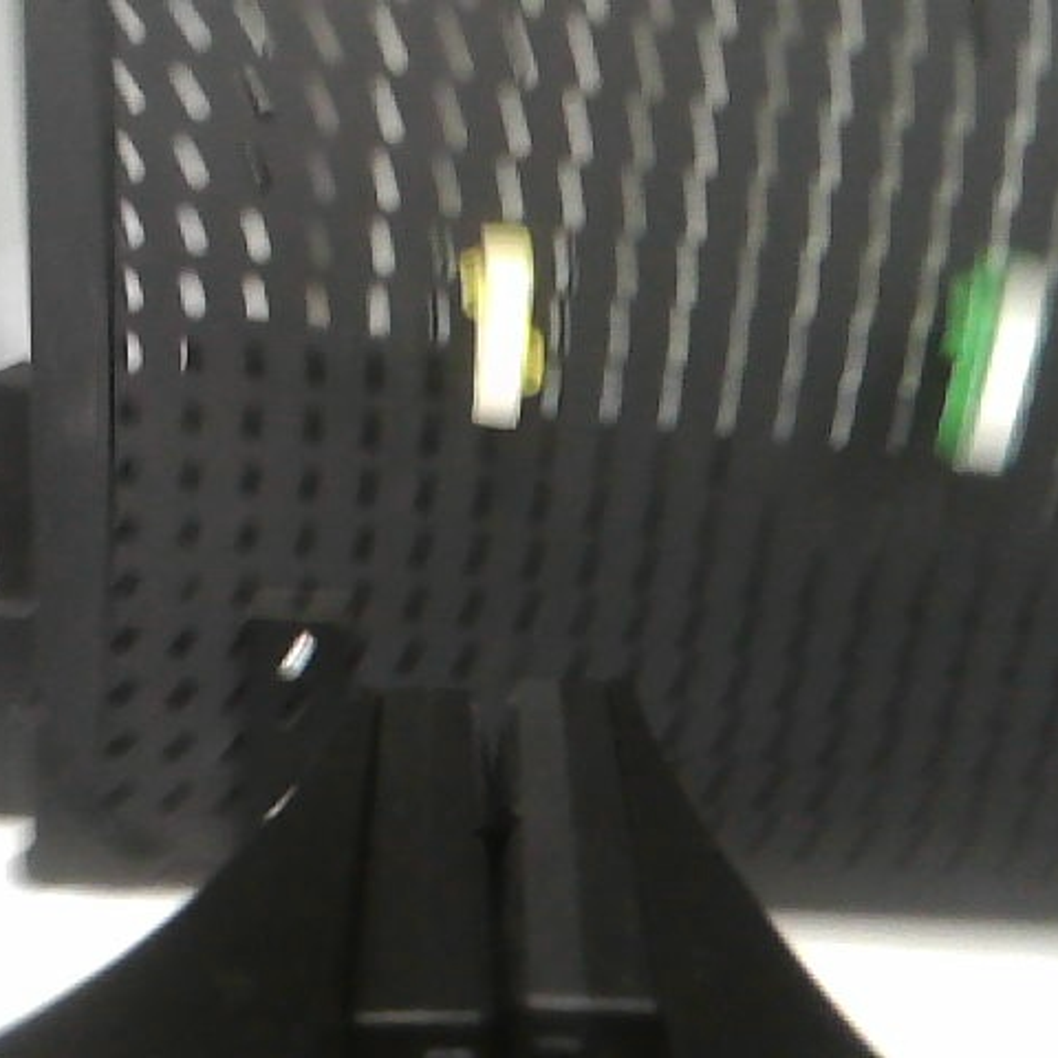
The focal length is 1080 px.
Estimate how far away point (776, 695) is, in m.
0.32
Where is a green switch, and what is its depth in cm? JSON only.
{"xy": [981, 366], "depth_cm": 28.7}
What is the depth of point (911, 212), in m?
0.29
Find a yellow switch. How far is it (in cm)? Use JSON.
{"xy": [505, 327], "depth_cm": 27.8}
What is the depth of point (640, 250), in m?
0.29
